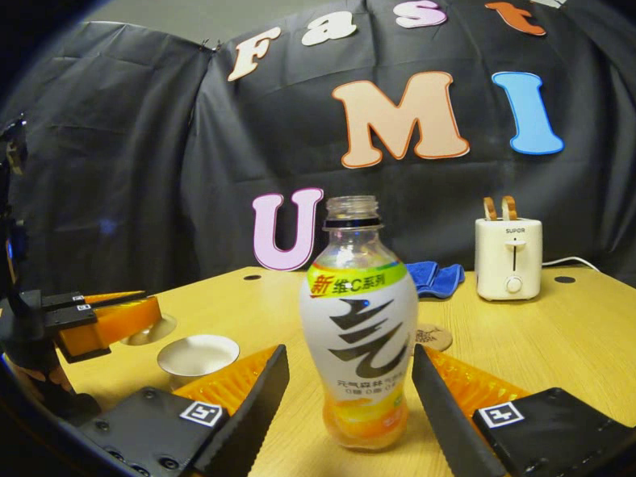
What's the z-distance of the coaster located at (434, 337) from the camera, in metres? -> The depth is 0.322 metres.
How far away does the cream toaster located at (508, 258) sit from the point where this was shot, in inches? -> Somewhere near 14.8 inches.
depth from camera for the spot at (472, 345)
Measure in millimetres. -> 281 millimetres.
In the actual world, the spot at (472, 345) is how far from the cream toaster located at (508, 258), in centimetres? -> I get 20.8 centimetres.
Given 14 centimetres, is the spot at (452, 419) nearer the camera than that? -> yes
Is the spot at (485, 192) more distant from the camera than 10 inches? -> yes
